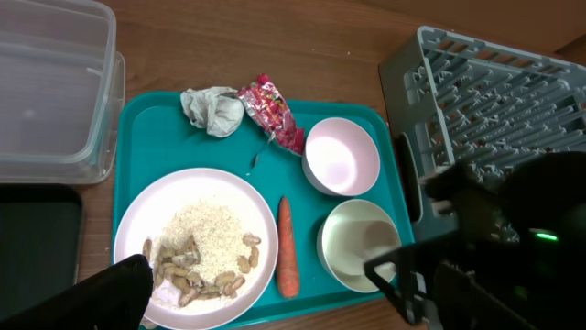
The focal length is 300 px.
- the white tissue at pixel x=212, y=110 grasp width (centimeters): 8
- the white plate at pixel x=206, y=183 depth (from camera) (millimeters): 384
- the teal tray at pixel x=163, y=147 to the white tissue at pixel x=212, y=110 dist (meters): 0.09
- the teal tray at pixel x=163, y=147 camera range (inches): 15
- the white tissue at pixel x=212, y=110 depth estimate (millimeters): 373
